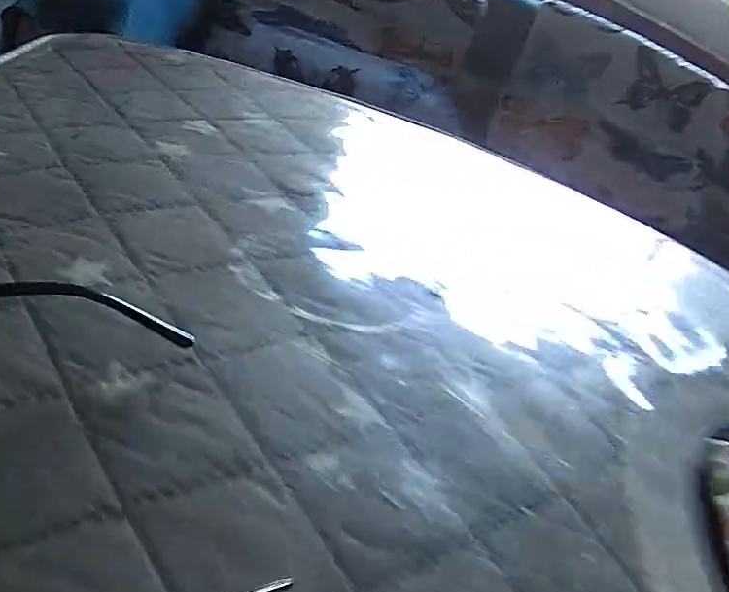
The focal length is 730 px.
How far is it from the surface at (187, 481) over to the surface at (201, 342)?
[A] 0.035 m
[B] 0.071 m
[C] 0.017 m
[D] 0.146 m

[B] 0.071 m

What's the distance from my viewpoint to the surface at (92, 261)?
[A] 0.295 m
[B] 0.767 m
[C] 1.236 m
[D] 0.476 m

[A] 0.295 m

What's the length of the vector from the surface at (239, 52) to the surface at (527, 160)?
[A] 0.725 m
[B] 0.339 m
[C] 3.319 m
[D] 1.551 m

[A] 0.725 m

Give me the range from the camera to the surface at (239, 52).
[A] 2.618 m
[B] 1.550 m
[C] 4.421 m
[D] 7.467 m

[B] 1.550 m

Which sits closer to the camera, the surface at (527, 160) or the surface at (187, 481), in this frame?
[A] the surface at (187, 481)
[B] the surface at (527, 160)

[A] the surface at (187, 481)

